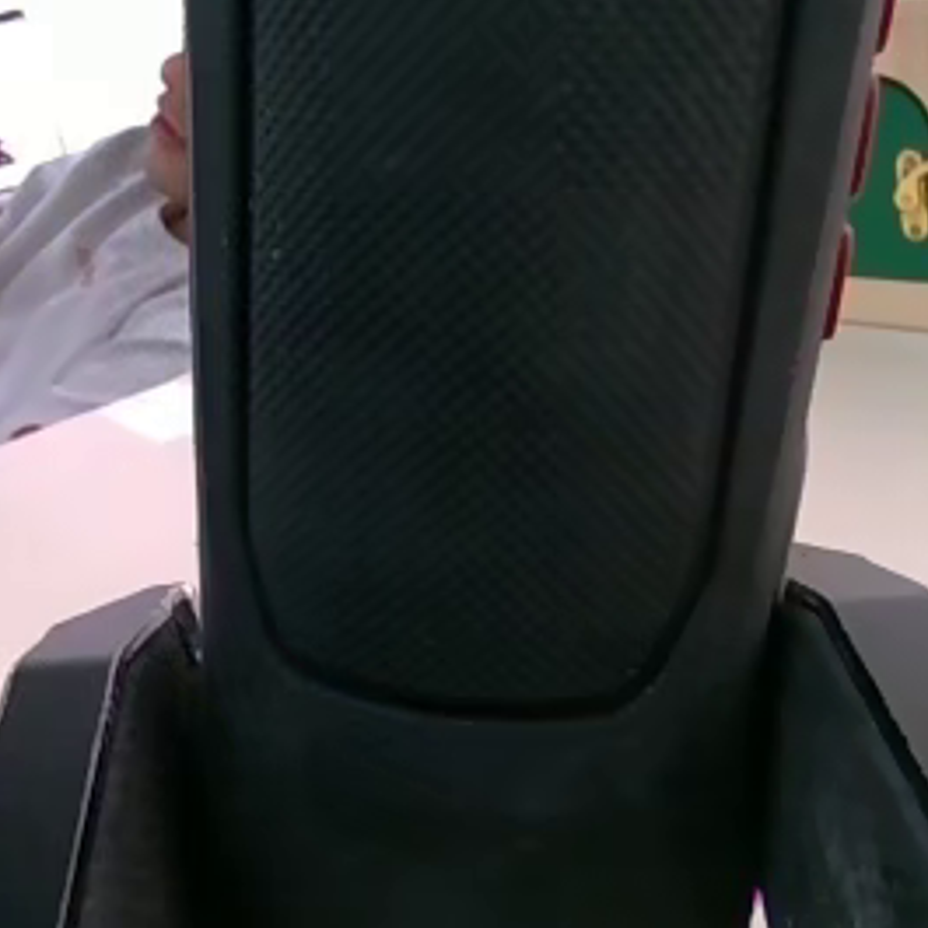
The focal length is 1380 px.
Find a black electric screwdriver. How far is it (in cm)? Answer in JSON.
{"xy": [537, 5], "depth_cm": 6.1}
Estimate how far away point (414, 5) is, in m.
0.06
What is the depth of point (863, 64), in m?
0.07
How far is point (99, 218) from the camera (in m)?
1.03
